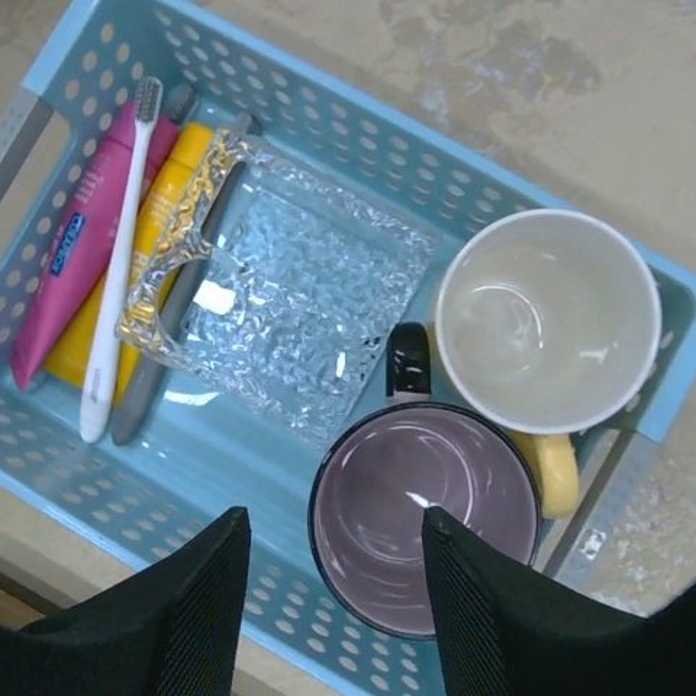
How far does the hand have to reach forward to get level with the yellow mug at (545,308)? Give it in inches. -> About 6.3 in along the axis.
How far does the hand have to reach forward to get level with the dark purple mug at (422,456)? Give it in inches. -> About 3.2 in along the axis.
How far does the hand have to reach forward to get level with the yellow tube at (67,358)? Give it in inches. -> About 6.2 in along the axis.
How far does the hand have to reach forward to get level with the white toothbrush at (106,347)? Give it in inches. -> About 6.1 in along the axis.
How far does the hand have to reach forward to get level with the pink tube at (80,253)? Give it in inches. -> About 6.8 in along the axis.
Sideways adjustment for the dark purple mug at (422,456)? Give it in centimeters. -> Just about 3.5 cm to the right.
